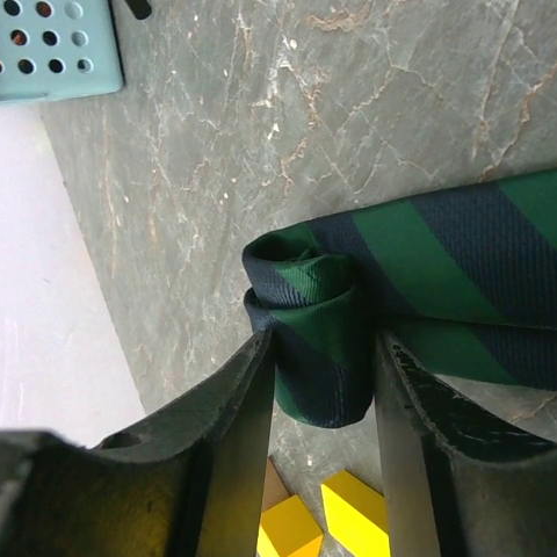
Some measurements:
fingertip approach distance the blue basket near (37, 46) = 199 millimeters
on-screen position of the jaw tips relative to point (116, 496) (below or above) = above
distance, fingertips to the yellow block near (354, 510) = 79 millimeters
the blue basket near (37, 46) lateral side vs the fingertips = left
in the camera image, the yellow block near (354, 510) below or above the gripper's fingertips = below
